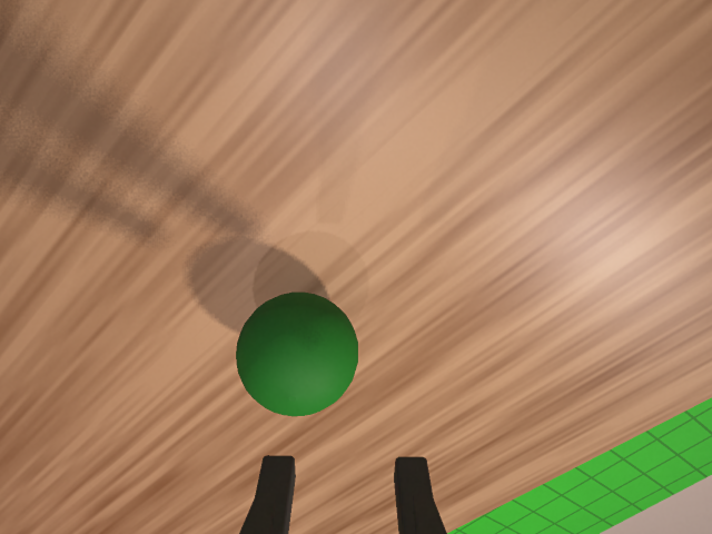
How far from the camera would you say the ball near (297, 354) is? No need to be exact.
126 mm
How far from the camera would you say point (432, 32) is? No need to be exact.
117 mm
How far from the camera would you say point (296, 379) is? No need to be exact.
126 mm
How far from the camera would you say point (507, 382) is? No need to be exact.
182 mm
How far from the camera would you say point (190, 57) is? No need to be exact.
118 mm
How far from the camera would you say point (472, 524) is? No need to be exact.
235 mm
Measure how far point (472, 524) and the ball near (297, 354) are from each other. No need to be exact.
176 mm
